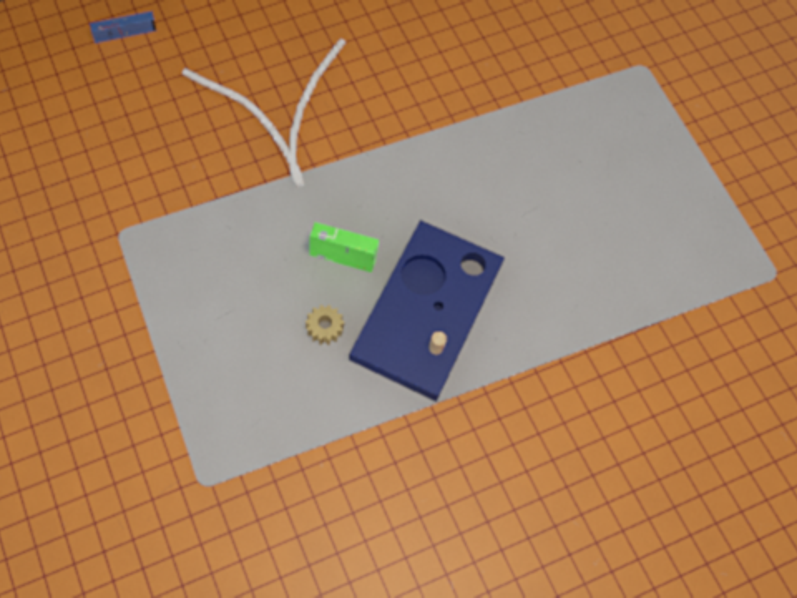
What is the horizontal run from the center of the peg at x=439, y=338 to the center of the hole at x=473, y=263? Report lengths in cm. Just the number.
9.0

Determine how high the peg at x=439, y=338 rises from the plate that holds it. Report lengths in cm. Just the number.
2.2

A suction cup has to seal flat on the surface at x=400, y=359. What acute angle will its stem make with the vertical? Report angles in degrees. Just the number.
0

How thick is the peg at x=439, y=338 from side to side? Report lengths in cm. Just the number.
1.2

